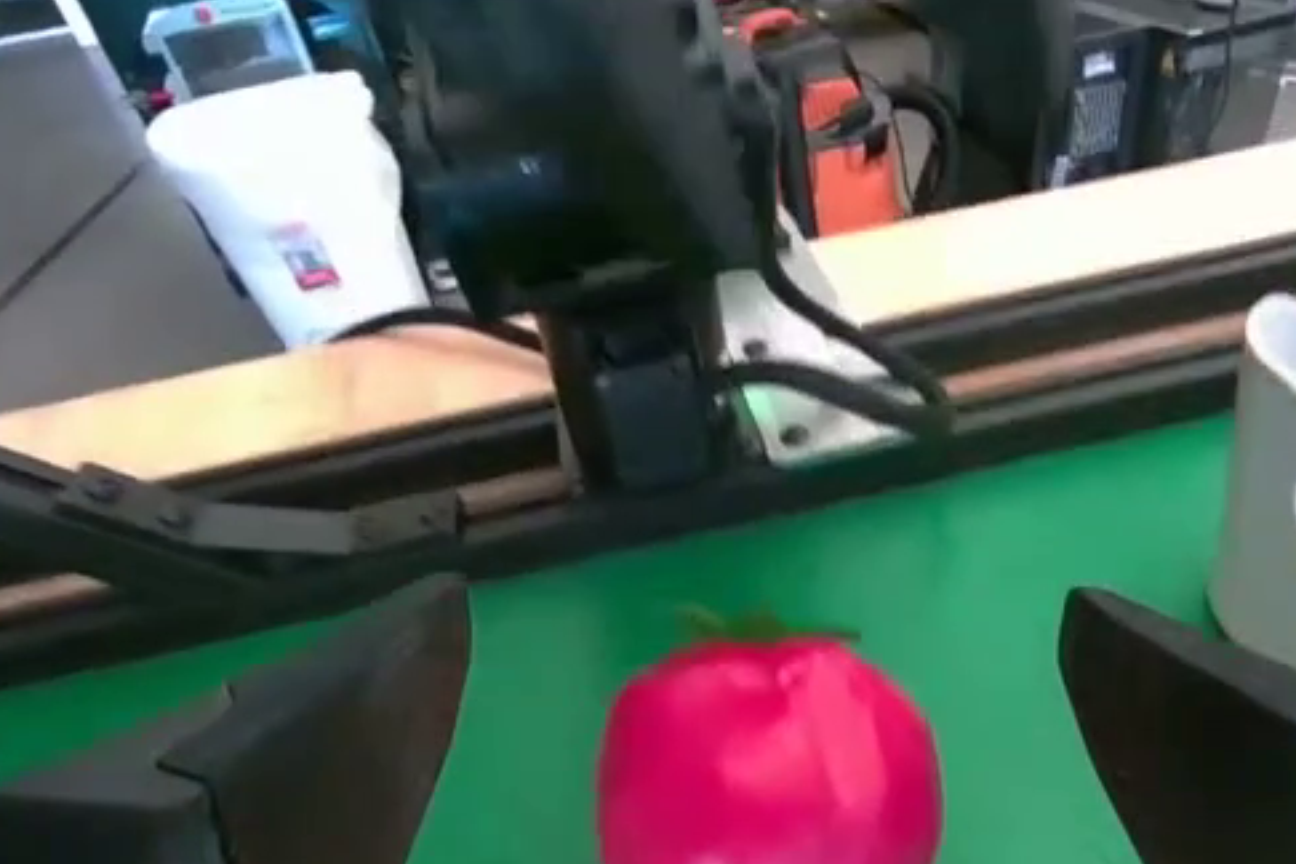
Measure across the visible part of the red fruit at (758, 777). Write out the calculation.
Actual size ~ 6.2 cm
Edges: (598, 777), (940, 777)
Size in pixels = 940 - 598 = 342 px
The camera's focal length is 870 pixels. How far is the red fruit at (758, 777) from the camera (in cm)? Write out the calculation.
Depth = focal length * actual size / size in pixels = 870 * 6.2 / 342 = 15.8 cm
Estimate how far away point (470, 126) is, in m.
0.184
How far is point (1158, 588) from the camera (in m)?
0.234
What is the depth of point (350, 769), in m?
0.076
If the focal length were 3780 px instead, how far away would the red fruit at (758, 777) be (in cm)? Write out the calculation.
Depth = focal length * actual size / size in pixels = 3780 * 6.2 / 342 = 68.5 cm
